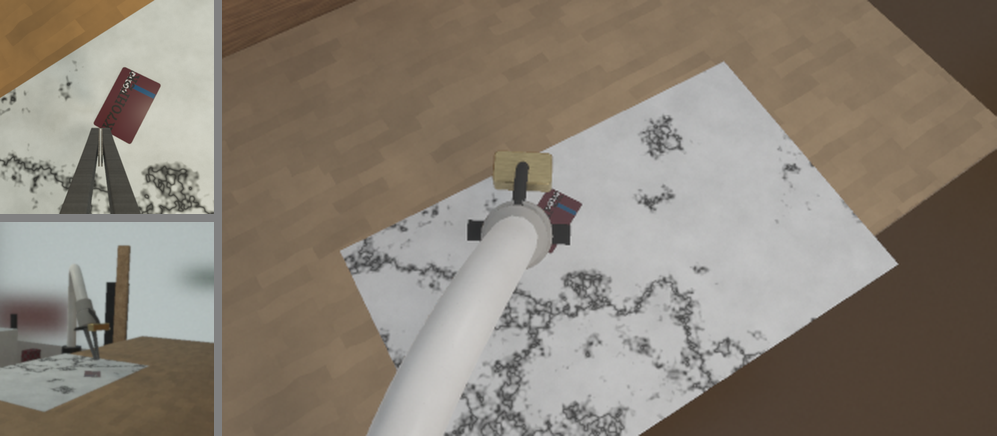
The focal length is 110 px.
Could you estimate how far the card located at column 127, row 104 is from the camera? 5.5 in
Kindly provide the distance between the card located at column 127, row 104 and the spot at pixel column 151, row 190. 4.2 in
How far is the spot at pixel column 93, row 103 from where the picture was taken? 5.6 in
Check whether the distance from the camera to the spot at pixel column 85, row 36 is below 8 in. yep
